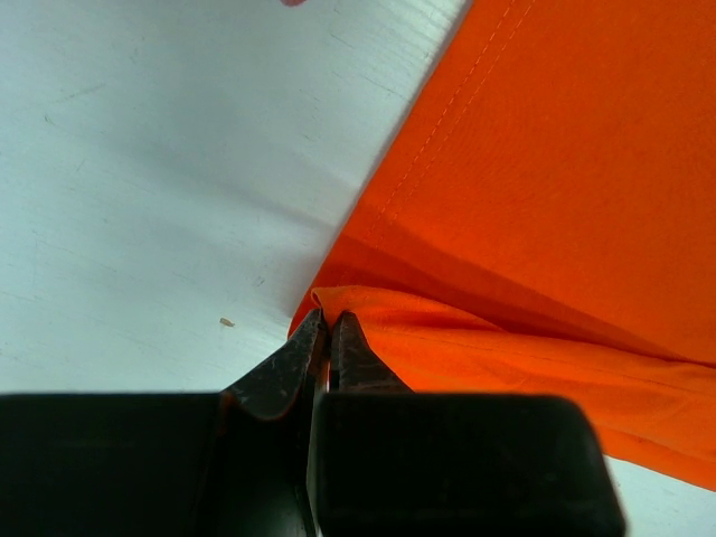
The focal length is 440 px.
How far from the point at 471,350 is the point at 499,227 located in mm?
62

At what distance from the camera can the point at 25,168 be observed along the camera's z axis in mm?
168

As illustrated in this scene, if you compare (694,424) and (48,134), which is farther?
(694,424)

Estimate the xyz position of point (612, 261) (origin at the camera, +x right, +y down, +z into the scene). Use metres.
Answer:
(0.116, -0.005, 0.192)

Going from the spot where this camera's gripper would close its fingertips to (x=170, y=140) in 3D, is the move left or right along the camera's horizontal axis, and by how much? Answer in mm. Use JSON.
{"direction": "left", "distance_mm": 62}

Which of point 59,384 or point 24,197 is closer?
point 24,197

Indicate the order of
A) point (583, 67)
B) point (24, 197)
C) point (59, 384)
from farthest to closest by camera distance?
1. point (59, 384)
2. point (24, 197)
3. point (583, 67)

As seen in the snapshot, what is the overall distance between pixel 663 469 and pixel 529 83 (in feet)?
0.839

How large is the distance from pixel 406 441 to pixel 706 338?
0.250 metres

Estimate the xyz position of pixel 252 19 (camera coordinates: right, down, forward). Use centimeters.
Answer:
(-3.2, -8.3, 14.4)

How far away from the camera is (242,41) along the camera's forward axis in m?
0.147

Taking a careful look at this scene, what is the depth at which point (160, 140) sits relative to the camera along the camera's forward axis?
0.163 meters

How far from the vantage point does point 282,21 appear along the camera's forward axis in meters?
0.144

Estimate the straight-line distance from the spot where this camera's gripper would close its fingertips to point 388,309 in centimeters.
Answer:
5.2

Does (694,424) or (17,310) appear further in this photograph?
(694,424)

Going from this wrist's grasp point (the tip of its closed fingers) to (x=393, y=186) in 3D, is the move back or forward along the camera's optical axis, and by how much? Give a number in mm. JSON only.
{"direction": "forward", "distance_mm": 24}

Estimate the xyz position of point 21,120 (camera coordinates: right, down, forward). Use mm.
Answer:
(-120, -56, 159)

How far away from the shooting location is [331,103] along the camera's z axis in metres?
0.157

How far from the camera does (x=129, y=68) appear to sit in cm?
15.1

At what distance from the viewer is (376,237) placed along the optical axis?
0.184 m

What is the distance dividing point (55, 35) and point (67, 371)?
0.157 meters

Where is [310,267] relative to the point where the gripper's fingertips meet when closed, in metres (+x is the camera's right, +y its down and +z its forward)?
(-0.012, -0.019, 0.043)

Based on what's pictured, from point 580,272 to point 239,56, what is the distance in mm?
165

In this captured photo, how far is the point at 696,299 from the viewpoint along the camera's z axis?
202 mm

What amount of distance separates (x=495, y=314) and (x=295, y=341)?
0.124 m

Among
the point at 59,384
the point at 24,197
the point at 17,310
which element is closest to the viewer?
the point at 24,197

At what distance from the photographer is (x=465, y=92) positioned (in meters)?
0.156
